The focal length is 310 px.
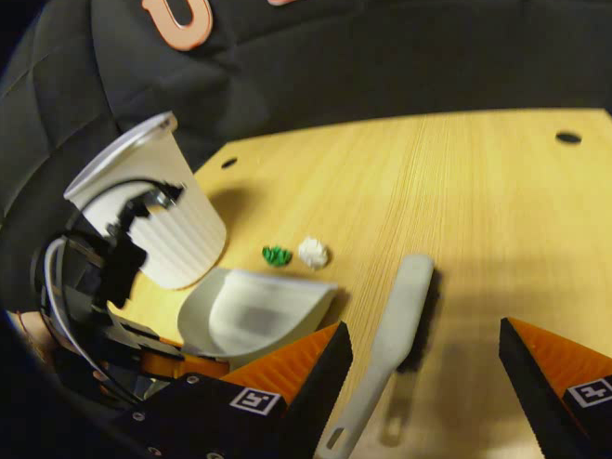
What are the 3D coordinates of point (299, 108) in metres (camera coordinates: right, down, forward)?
(-0.031, -0.305, 0.628)

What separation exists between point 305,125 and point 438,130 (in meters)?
0.318

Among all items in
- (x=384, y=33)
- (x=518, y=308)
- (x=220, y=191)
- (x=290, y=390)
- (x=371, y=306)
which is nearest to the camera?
(x=290, y=390)

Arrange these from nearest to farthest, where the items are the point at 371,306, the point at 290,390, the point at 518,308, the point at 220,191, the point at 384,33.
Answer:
the point at 290,390, the point at 518,308, the point at 371,306, the point at 384,33, the point at 220,191

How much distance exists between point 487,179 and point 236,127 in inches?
24.51

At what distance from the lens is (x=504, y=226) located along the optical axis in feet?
0.968

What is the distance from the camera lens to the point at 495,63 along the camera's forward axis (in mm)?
384

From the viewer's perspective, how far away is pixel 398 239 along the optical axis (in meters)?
0.351

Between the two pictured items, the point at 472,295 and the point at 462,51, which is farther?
the point at 462,51

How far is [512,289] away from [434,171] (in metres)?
0.248

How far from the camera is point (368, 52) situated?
1.515 feet

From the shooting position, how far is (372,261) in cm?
34.4

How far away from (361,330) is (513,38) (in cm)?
58.4

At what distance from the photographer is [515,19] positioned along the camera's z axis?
29.2 cm

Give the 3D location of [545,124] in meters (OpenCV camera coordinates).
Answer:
(0.435, -0.224, 0.386)

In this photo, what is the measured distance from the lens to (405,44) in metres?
0.422

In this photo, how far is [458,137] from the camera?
1.475 ft

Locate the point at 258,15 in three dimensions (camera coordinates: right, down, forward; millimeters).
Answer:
(-147, -461, 449)

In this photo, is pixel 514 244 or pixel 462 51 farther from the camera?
pixel 462 51

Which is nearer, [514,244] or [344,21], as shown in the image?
[514,244]

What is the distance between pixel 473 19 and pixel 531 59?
147mm

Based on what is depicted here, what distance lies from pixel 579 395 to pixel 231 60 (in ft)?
2.460

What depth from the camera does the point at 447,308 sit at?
0.851ft
